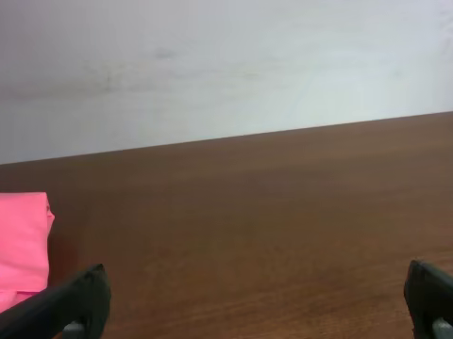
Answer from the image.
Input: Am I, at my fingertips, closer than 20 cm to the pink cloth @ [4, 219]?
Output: no
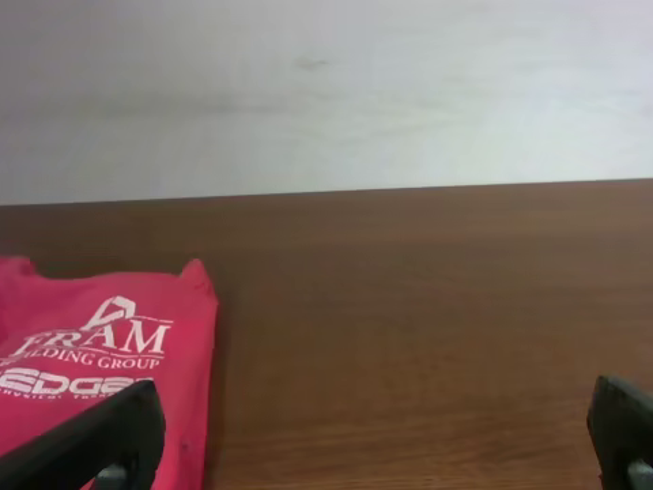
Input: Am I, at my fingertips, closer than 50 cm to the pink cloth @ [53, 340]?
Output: yes
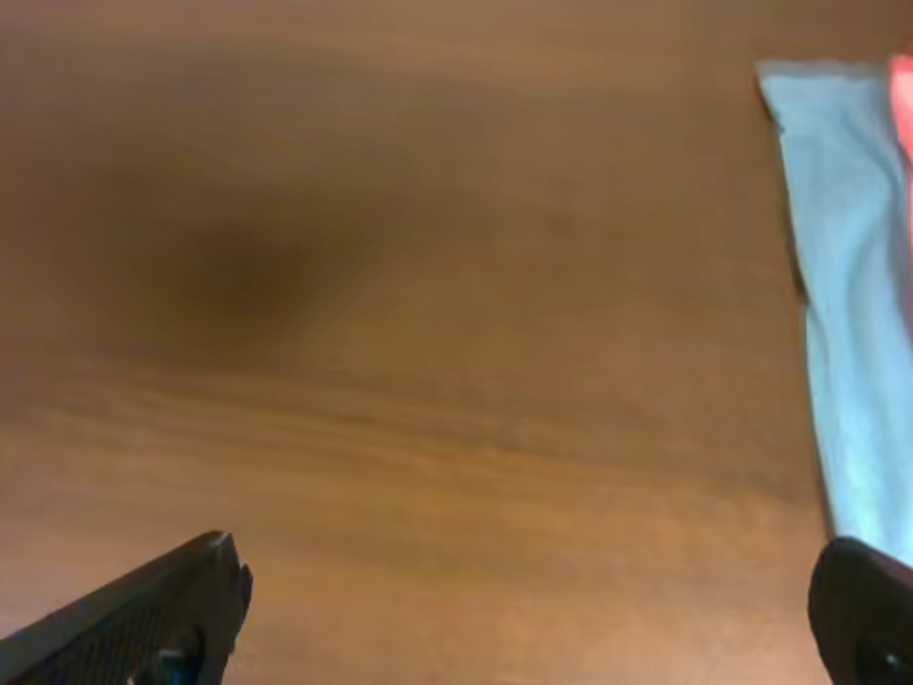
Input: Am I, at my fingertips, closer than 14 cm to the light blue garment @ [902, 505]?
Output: no
